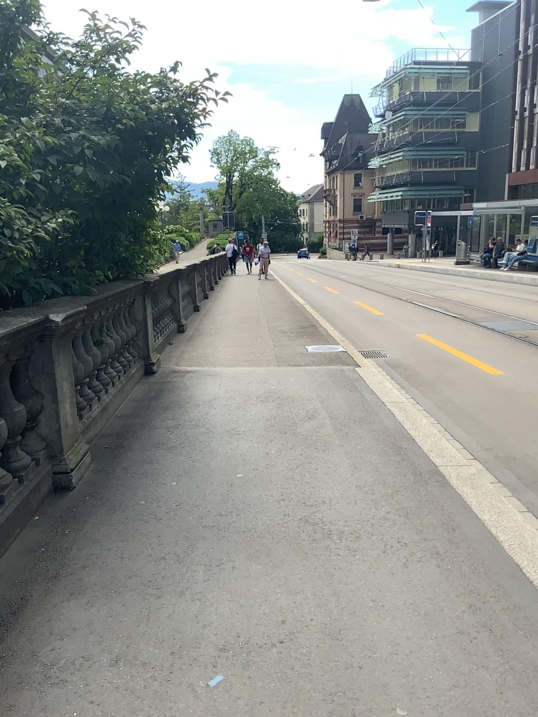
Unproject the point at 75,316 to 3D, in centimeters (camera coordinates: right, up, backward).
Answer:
(-116, 21, -360)

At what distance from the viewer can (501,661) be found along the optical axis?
2.12 meters

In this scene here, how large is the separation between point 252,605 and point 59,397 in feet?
5.56

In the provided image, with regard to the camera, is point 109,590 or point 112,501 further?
point 112,501

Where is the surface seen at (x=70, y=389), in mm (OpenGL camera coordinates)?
(-1189, -233, -3600)

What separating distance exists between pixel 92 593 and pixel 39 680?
0.49 metres

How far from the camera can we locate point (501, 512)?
10.8 ft

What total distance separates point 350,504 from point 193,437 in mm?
1481

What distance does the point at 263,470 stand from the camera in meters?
3.83

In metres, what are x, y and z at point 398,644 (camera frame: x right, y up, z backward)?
(0.48, -1.08, -2.20)

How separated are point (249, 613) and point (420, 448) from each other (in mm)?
2297

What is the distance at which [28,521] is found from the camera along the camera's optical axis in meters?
3.03

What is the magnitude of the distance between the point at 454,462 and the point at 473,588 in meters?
1.58

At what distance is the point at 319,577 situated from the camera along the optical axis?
104 inches

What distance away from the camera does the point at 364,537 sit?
3.00 metres

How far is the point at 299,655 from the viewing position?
2135mm

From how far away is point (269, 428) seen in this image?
15.1 ft

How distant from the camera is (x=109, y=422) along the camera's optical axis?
475 centimetres

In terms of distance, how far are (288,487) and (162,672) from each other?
5.40ft
